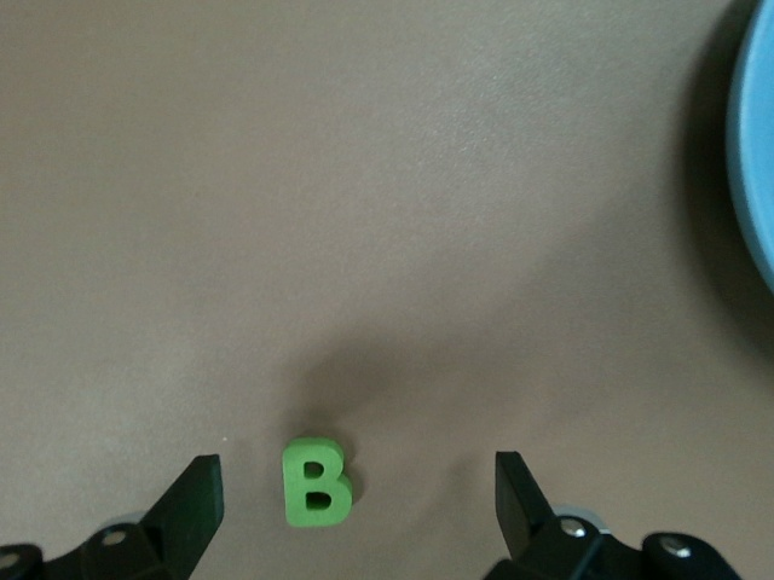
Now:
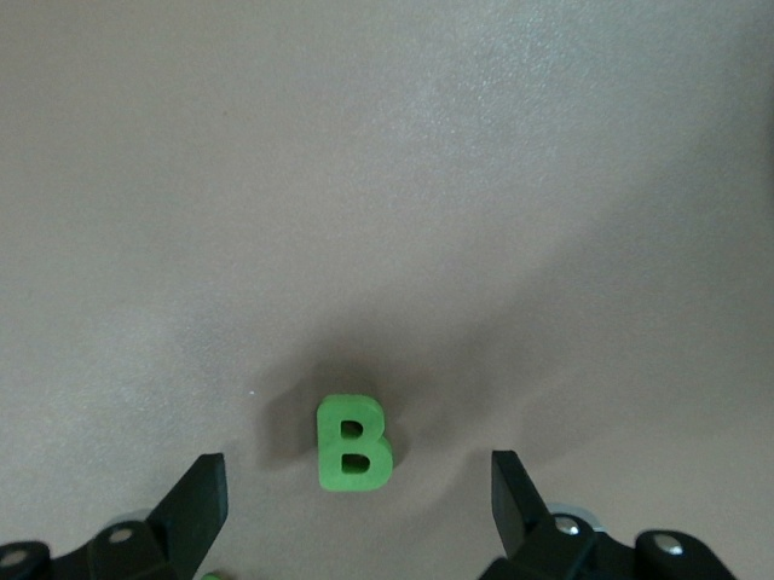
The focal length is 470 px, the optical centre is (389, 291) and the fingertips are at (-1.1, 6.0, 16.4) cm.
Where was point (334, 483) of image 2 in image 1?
[300, 520]
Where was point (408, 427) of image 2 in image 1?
[365, 464]
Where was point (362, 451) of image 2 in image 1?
[324, 489]
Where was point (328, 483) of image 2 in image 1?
[295, 520]
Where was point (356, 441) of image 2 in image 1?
[318, 480]
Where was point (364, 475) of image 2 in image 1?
[326, 511]
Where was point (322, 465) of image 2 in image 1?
[288, 504]
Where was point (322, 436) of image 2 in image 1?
[287, 478]
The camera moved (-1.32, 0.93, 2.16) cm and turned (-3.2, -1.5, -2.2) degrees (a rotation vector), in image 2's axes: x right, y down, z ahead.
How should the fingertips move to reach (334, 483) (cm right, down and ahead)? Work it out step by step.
Same point in image 1: (300, 520)
Lens distortion: small
With the camera's turn undone = (300, 520) rotated by (3.2, 1.5, 2.2) degrees = (307, 484)
Shift in x = 307 - 334 = -27 px
Pixels from centre = 307 - 389 = -82 px
Depth = (focal length · move right - pixels from centre · move ahead) / shift = (470 · (-1.32) - (-82) · 2.16) / (-27) = (-620.4 - (-177.12)) / (-27) = -443.28 / (-27) = 16.4 cm
Right of the camera = (x - centre x) · depth / focal length = (334 - 389) · 16.4 / 470 = -1.9 cm
Down from the camera = (y - centre y) · depth / focal length = (483 - 291) · 16.4 / 470 = 6.7 cm
From the fingertips = (right, down, depth) - fingertips = (-1.9, 6.7, 16.4) - (-1.1, 6.0, 16.4) = (-0.8, 0.7, 0.0) cm
Would the fingertips close on that exact spot? yes
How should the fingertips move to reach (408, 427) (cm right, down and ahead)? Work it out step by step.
Same point in image 1: (365, 464)
Lens distortion: small
With the camera's turn undone = (365, 464) rotated by (3.2, 1.5, 2.2) degrees = (372, 434)
Shift in x = 372 - 408 = -36 px
Pixels from centre = 372 - 389 = -17 px
Depth = (focal length · move right - pixels from centre · move ahead) / shift = (470 · (-1.32) - (-17) · 2.16) / (-36) = (-620.4 - (-36.72)) / (-36) = -583.68 / (-36) = 16.2 cm
Right of the camera = (x - centre x) · depth / focal length = (408 - 389) · 16.2 / 470 = 0.7 cm
Down from the camera = (y - centre y) · depth / focal length = (427 - 291) · 16.2 / 470 = 4.7 cm
From the fingertips = (right, down, depth) - fingertips = (0.7, 4.7, 16.2) - (-1.1, 6.0, 16.4) = (1.8, -1.3, -0.2) cm
Would the fingertips close on that exact spot? maybe
